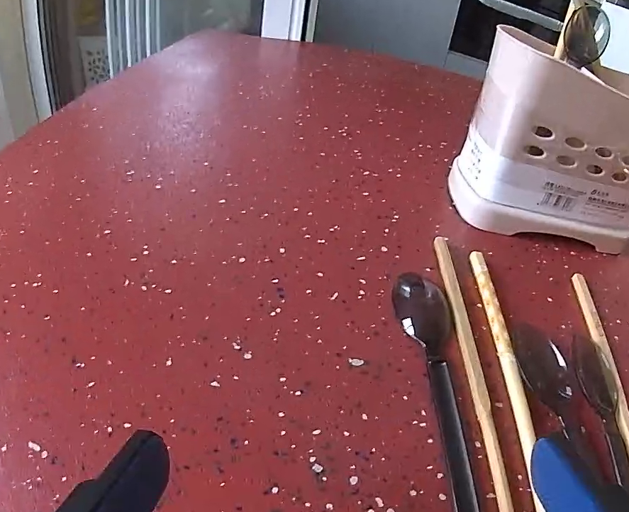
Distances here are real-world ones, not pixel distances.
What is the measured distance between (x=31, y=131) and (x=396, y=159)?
13.82 inches

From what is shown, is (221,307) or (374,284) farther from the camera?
(374,284)

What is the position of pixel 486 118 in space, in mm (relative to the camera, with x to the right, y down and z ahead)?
(109, -92, 259)

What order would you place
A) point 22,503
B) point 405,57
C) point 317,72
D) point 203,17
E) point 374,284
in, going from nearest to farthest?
point 22,503
point 374,284
point 317,72
point 203,17
point 405,57

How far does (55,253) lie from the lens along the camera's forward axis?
23.6 cm

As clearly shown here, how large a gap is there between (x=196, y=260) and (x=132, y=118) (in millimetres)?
215

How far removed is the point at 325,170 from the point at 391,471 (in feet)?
0.72

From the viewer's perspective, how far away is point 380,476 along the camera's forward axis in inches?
6.18

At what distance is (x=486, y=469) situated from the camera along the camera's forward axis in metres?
0.16

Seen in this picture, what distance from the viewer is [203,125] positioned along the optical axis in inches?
14.35

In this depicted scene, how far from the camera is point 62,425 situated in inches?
6.23

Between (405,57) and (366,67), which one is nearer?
(366,67)

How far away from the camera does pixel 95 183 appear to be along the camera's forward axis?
292 mm

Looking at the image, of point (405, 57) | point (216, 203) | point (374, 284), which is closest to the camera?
point (374, 284)

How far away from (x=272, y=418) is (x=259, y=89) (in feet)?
1.19

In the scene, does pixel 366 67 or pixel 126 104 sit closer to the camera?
pixel 126 104

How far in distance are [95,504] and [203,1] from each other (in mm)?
869

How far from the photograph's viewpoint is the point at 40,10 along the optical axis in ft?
2.41

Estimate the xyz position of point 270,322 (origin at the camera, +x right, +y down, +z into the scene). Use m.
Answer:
(-0.022, 0.032, 0.212)

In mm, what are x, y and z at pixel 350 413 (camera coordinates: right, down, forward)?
(15, 67, 178)

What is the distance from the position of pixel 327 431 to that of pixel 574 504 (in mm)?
114

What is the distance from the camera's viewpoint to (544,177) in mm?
254

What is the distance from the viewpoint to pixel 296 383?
0.19 meters
